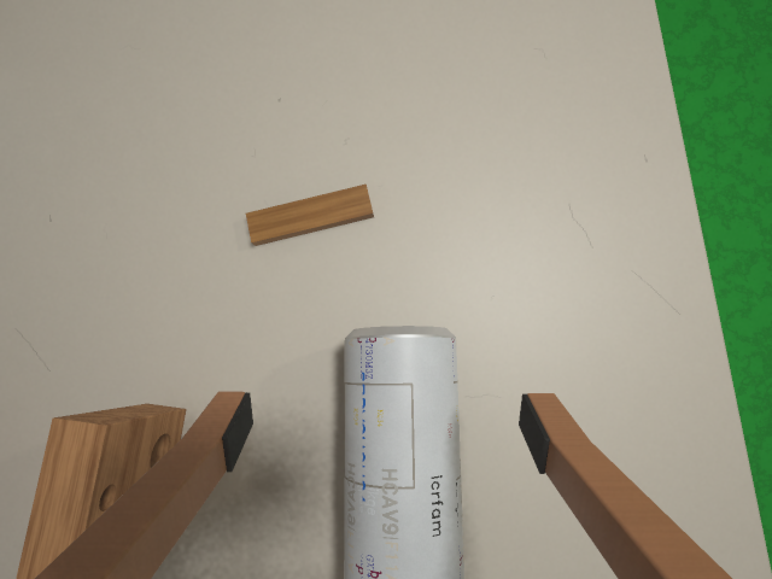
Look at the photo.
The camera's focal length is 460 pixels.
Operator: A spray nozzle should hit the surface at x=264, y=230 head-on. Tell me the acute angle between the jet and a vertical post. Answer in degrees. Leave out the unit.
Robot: 0
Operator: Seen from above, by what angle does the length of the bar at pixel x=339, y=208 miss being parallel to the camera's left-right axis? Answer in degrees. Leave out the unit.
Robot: 13
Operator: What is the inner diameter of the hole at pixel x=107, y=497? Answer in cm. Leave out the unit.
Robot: 1.0
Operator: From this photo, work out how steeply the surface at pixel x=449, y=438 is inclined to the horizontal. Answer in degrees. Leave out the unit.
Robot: 53
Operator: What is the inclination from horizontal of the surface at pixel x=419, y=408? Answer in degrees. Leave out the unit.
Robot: 17
